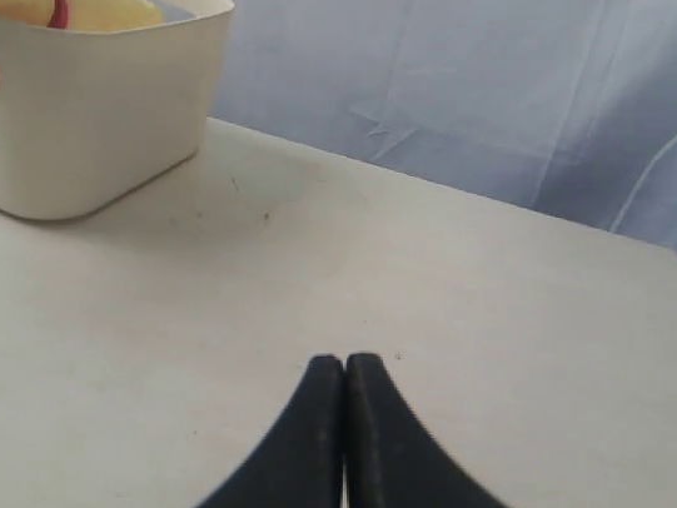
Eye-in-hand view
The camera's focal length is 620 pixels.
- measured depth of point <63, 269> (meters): 0.41
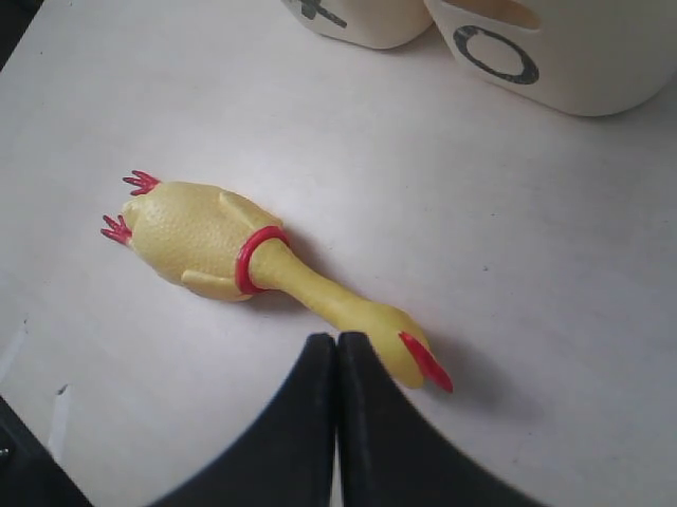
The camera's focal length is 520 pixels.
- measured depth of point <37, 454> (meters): 0.47
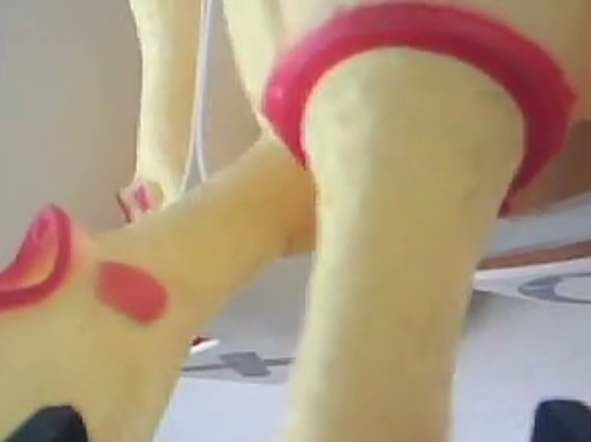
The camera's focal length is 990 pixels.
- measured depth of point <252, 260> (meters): 0.22
